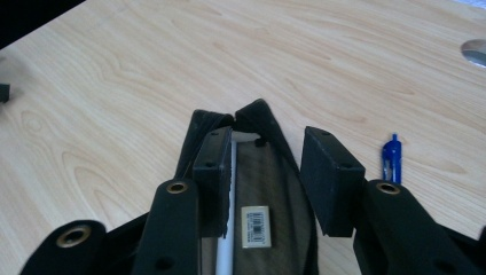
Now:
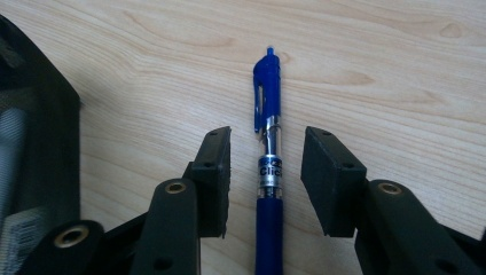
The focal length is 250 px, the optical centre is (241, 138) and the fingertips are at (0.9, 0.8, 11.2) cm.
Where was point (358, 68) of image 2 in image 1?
[455, 160]
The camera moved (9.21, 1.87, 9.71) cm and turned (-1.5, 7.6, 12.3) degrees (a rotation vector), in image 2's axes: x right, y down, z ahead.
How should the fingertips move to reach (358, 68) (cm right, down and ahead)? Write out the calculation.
In image 1: (455, 160)
Lens distortion: small
Without the rotation = (455, 160) rotated by (1.5, -7.6, -12.3) degrees = (402, 113)
Shift in y = 113 - 68 = 45 px
Pixels from centre = 113 - 138 = -25 px
Depth = (focal length · move down - pixels from centre · move ahead) / shift = (250 · 1.87 - (-25) · 9.71) / 45 = (467.5 - (-242.75)) / 45 = 710.25 / 45 = 15.8 cm
Right of the camera = (x - centre x) · depth / focal length = (358 - 241) · 15.8 / 250 = 7.4 cm
Down from the camera = (y - centre y) · depth / focal length = (68 - 138) · 15.8 / 250 = -4.4 cm
Offset = (right, down, depth) - fingertips = (7.4, -4.4, 15.8) - (0.9, 0.8, 11.2) = (6.5, -5.2, 4.6) cm
Would the fingertips close on that exact spot? no
